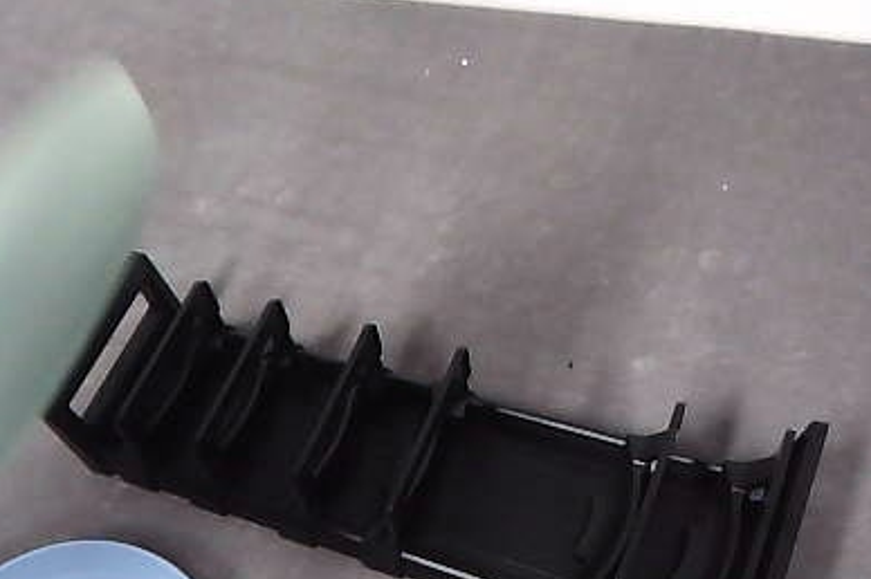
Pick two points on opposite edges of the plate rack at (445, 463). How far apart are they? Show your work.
Actual size ≈ 12.7 cm
Edges: (401, 576), (457, 350)
Size in pixels = √((457 - 401)² + (576 - 350)²) = 233 px
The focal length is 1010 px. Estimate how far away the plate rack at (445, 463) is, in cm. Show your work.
Depth = focal length · actual size / size in pixels = 1010 · 12.7 / 233 = 55.1 cm
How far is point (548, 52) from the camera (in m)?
0.720
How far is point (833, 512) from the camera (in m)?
0.524
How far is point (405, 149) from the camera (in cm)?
70.7
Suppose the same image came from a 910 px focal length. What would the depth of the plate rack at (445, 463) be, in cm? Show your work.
Depth = focal length · actual size / size in pixels = 910 · 12.7 / 233 = 49.6 cm
